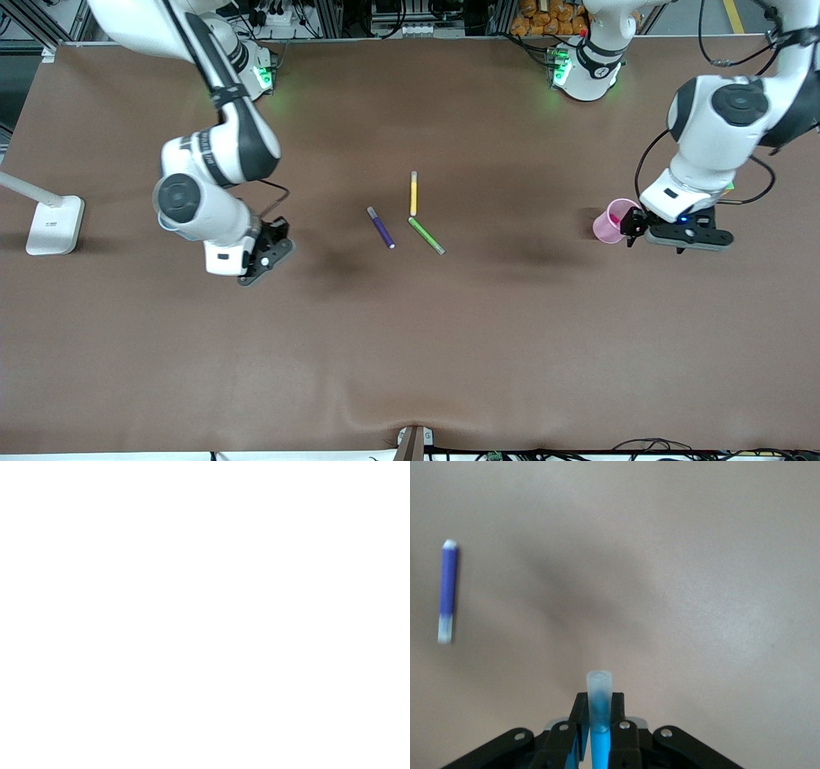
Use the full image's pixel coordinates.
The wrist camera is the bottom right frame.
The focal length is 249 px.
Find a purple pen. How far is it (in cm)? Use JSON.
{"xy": [448, 589], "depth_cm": 32.1}
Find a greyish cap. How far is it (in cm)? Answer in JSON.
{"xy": [598, 709], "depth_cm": 14.3}
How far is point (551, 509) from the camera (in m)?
0.30
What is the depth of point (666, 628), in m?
0.30
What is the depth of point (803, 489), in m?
0.26
